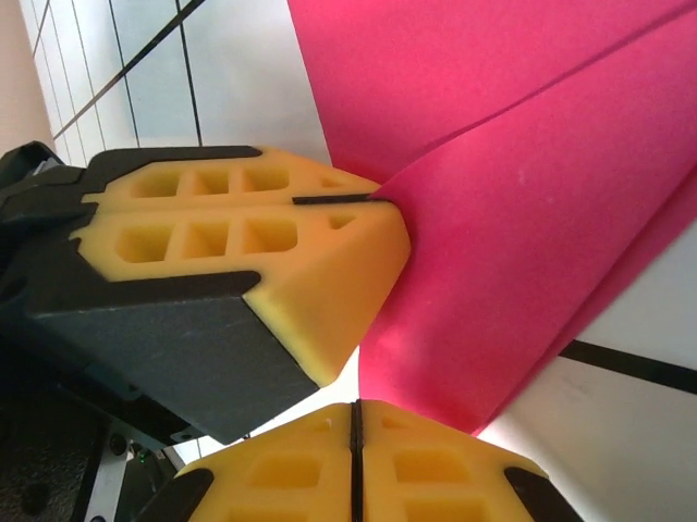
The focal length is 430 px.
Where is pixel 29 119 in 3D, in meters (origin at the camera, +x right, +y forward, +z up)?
(-0.424, 0.567, 0.196)

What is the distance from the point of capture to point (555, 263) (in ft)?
0.244

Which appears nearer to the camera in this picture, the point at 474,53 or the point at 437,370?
the point at 474,53

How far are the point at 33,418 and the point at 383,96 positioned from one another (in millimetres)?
98

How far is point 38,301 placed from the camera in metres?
0.071

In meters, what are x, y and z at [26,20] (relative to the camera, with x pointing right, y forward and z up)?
(-0.384, 0.511, 0.294)

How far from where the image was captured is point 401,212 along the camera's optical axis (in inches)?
3.73

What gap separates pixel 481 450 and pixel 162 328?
0.056 metres

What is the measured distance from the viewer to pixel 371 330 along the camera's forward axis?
4.68 inches

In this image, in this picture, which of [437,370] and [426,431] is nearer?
[426,431]

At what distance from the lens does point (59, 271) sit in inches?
2.98

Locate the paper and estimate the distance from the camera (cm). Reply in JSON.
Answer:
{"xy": [523, 218], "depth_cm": 7.7}

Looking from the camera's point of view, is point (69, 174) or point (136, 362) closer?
point (136, 362)

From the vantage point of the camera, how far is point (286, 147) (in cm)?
13.5

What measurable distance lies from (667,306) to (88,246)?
0.322ft

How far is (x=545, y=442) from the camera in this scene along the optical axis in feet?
0.281

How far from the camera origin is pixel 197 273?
7.5cm

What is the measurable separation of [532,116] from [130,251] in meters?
0.077
